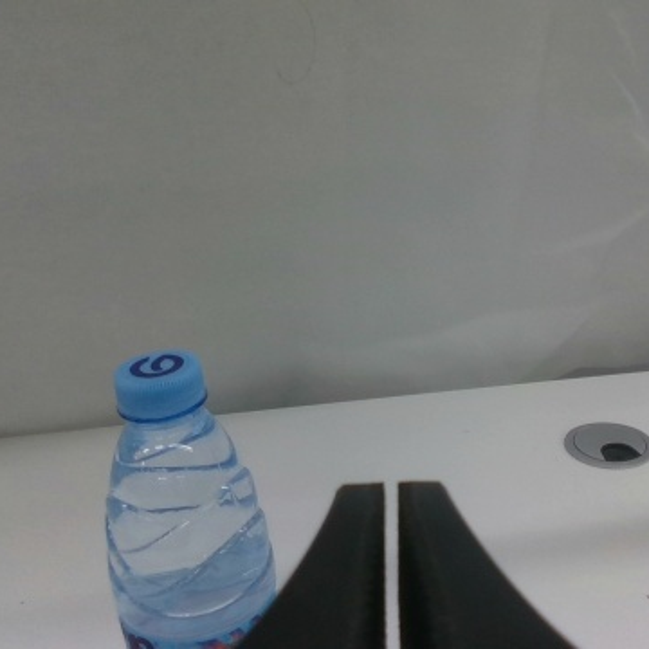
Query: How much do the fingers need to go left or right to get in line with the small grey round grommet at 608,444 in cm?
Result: The left-right offset of the small grey round grommet at 608,444 with respect to the end effector is 15.3 centimeters to the right.
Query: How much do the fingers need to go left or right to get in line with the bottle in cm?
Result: The left-right offset of the bottle with respect to the end effector is 6.8 centimeters to the left.
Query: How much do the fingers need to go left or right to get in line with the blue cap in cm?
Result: The left-right offset of the blue cap with respect to the end effector is 7.5 centimeters to the left.
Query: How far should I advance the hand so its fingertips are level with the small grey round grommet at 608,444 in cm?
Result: Only counting the approach direction, the small grey round grommet at 608,444 is forward of the fingertip plane by 38.0 centimeters.
